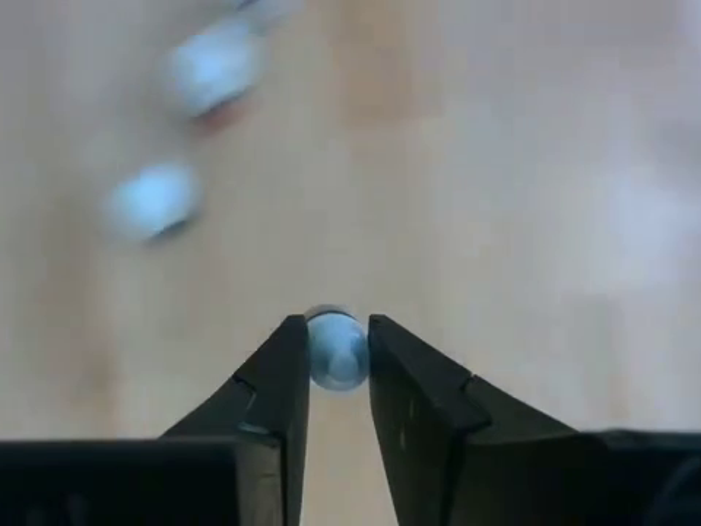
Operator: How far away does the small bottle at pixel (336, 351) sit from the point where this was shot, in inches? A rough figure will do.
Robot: about 4 inches
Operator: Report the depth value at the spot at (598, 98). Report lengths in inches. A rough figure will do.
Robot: about 8 inches
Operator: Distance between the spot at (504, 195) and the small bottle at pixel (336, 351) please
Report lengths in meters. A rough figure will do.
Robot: about 0.12 meters
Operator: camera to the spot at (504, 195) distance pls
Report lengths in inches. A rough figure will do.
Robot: about 7 inches
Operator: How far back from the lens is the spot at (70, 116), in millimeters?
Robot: about 154 millimeters
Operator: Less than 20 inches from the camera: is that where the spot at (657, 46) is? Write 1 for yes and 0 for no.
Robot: 1
